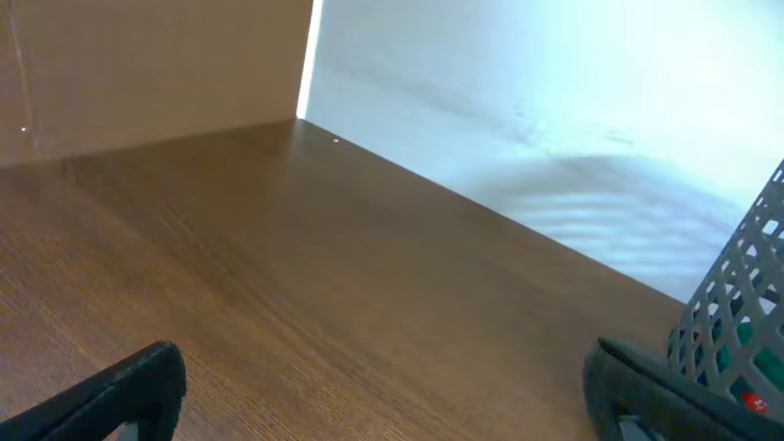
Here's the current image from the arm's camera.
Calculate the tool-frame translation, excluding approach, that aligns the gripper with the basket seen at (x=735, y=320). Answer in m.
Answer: 0.264 metres to the right, 0.130 metres down
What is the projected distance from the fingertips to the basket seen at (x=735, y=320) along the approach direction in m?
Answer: 0.169 metres
